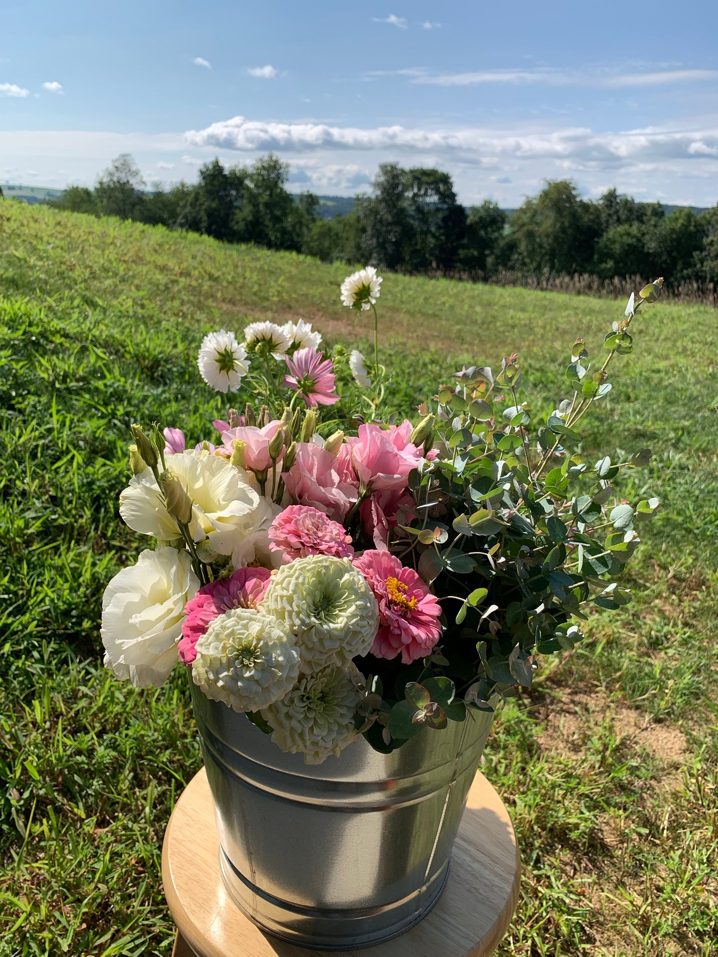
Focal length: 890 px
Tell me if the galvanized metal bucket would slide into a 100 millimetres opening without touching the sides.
No
